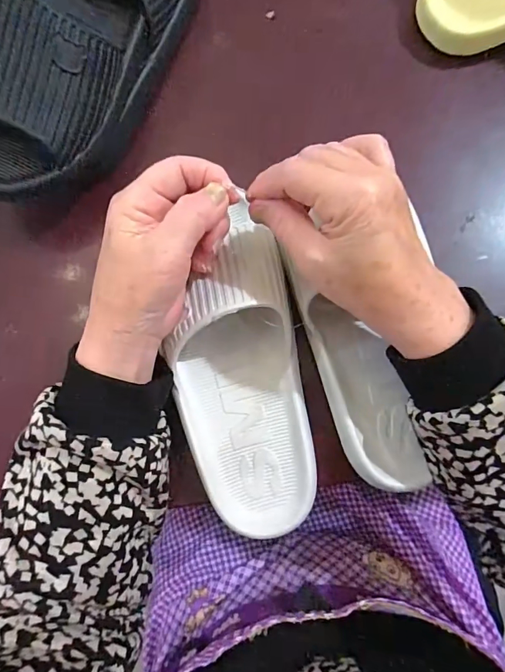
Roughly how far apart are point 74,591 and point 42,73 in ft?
1.114

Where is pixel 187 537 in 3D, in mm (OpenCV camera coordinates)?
(-77, 238, 504)

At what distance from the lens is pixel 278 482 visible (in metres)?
0.311

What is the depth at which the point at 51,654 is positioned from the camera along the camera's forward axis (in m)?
0.249

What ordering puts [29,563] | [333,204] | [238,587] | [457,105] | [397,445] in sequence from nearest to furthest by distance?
[333,204] → [29,563] → [397,445] → [457,105] → [238,587]

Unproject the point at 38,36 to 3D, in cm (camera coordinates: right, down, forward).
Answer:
(-14.1, -19.8, 28.2)

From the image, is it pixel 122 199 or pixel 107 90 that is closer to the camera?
pixel 122 199

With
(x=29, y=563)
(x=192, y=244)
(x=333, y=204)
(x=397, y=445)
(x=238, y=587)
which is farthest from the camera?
(x=238, y=587)

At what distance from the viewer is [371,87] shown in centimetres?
37.5

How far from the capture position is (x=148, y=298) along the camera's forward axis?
0.238 meters

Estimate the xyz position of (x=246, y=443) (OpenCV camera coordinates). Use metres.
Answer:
(-0.004, 0.080, 0.318)

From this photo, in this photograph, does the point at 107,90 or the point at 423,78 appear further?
the point at 423,78

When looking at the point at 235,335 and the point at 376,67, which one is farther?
the point at 376,67

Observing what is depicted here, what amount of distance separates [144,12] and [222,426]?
33.2 centimetres

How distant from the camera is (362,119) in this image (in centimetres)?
37.5

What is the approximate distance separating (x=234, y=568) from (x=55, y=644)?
0.834 ft

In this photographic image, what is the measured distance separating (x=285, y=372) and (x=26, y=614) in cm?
22.4

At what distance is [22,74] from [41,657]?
36.6 cm

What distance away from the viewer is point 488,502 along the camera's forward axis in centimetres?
27.2

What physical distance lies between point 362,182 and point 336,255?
0.123 feet

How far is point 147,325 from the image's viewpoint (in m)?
0.254

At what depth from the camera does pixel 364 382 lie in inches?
12.48

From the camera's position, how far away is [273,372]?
1.050 ft
